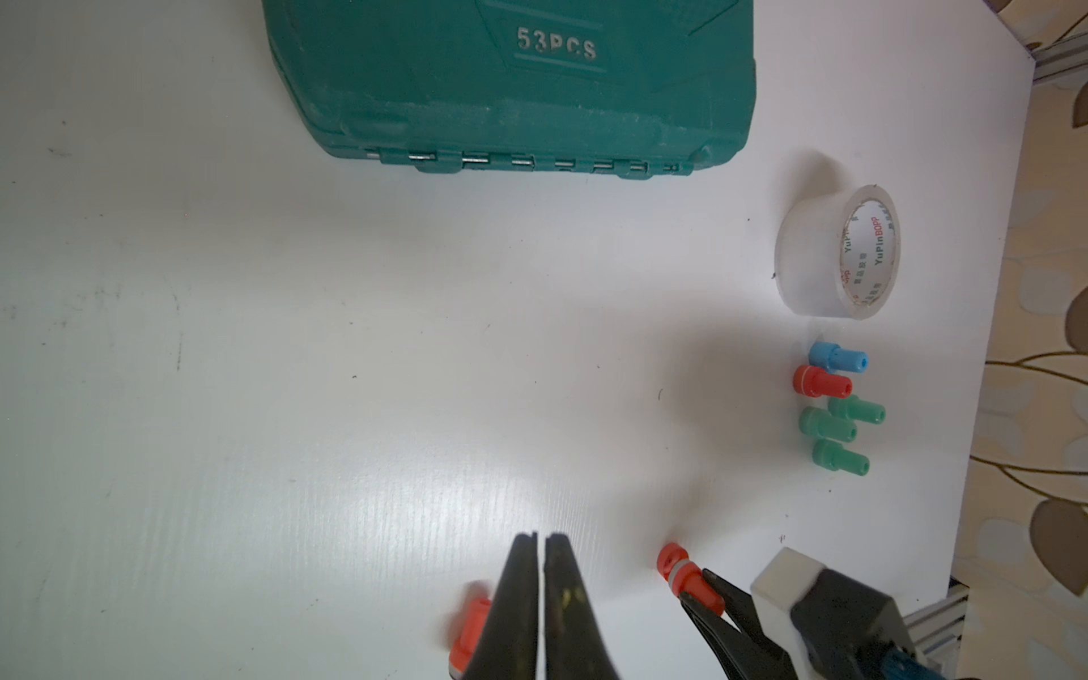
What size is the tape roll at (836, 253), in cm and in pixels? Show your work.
Physical size ~ 10.5 cm
Edges: (777, 245), (898, 254)
Size in the image = sqrt((898 - 777)**2 + (254 - 245)**2) = 121 px
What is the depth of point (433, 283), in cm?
20.7
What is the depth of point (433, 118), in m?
0.154
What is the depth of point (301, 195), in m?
0.179
